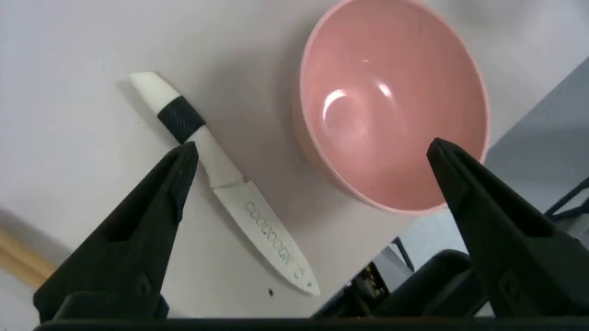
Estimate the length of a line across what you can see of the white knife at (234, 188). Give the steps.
True size ≈ 20.4 cm
Edge pixels: (146, 71), (314, 294)
Apparent size = √((314 - 146)² + (294 - 71)²) = 279 px
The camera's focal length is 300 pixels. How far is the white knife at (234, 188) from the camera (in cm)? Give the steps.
Distance = focal length × true size / apparent size = 300 × 20.4 / 279 = 21.9 cm
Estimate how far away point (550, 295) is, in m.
0.070
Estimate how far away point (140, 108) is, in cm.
21.1
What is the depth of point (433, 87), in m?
0.242
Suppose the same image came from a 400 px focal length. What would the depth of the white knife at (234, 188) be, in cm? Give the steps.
Distance = focal length × true size / apparent size = 400 × 20.4 / 279 = 29.2 cm
